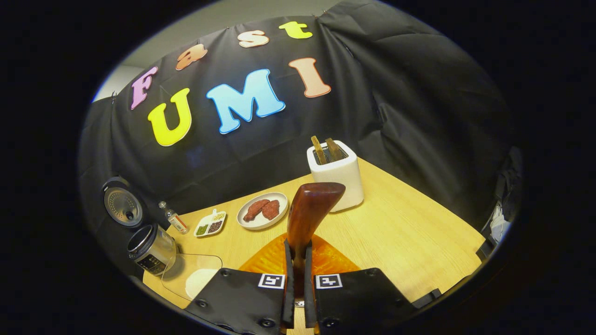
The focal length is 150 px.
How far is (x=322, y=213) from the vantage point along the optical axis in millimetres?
91

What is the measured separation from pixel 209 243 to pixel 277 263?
50.1cm

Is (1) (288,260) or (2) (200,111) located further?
(2) (200,111)

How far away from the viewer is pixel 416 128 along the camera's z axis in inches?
21.63

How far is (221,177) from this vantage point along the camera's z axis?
2.419 feet

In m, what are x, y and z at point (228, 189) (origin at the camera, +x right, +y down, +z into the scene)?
(-0.388, 0.121, 0.764)

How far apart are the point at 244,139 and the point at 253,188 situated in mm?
301

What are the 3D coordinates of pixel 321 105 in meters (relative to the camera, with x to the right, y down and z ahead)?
(0.129, -0.405, 0.754)

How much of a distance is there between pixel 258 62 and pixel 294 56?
0.22 m

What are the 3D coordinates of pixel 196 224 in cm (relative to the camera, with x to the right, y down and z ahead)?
(-48.6, 29.5, 54.5)

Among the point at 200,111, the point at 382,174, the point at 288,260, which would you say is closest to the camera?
the point at 288,260

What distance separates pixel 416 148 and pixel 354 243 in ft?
2.10

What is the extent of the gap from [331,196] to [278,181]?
75.1 cm

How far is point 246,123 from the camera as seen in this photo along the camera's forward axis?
2.286 feet

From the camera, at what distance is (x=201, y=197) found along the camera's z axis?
729 mm

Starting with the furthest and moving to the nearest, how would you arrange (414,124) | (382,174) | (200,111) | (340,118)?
(340,118) > (200,111) > (414,124) > (382,174)

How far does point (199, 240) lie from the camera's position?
0.43 m

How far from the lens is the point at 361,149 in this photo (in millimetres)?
848

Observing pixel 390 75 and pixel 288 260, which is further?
pixel 390 75

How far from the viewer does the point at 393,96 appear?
580mm

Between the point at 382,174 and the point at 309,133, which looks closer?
the point at 382,174

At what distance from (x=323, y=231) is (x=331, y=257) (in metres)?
0.28

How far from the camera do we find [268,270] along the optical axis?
72 mm
